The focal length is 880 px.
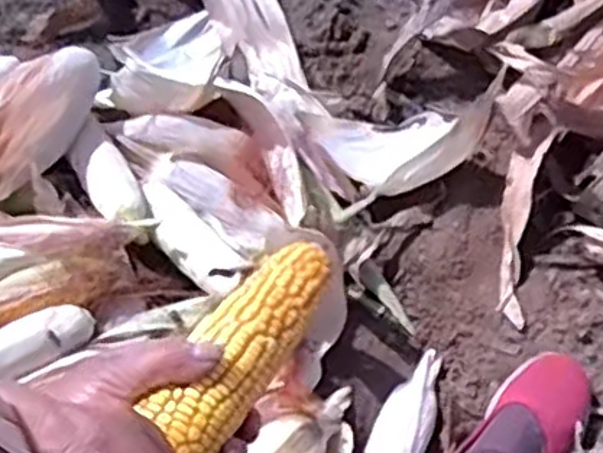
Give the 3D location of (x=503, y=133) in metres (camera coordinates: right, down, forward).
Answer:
(0.247, -0.112, 1.094)

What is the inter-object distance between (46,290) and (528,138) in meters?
0.571

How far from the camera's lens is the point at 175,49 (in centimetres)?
119.8

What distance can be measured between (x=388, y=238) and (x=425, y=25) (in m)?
0.268

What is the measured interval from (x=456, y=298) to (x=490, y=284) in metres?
0.043

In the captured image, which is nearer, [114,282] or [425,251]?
[114,282]

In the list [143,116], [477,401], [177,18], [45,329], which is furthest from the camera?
[177,18]

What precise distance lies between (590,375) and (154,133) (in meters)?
0.571

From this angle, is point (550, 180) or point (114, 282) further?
point (550, 180)

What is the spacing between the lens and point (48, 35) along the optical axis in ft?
3.851

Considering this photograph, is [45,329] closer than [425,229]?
Yes

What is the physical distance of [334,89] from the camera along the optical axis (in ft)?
3.842

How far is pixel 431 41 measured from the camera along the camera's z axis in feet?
3.931

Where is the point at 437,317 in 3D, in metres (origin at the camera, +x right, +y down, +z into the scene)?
(0.159, 0.107, 1.029)

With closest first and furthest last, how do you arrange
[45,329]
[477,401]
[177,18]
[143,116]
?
[45,329] → [477,401] → [143,116] → [177,18]

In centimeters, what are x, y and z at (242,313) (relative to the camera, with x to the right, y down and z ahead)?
(-3.2, 4.7, 47.1)

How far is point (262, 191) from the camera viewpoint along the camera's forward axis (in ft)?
3.502

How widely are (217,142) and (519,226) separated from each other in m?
0.371

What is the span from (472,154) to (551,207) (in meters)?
0.115

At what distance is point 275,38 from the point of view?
4.033 ft

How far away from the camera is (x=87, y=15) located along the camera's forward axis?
120.4 cm

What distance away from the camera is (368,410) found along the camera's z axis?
0.986m

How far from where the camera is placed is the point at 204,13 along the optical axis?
1.225 m
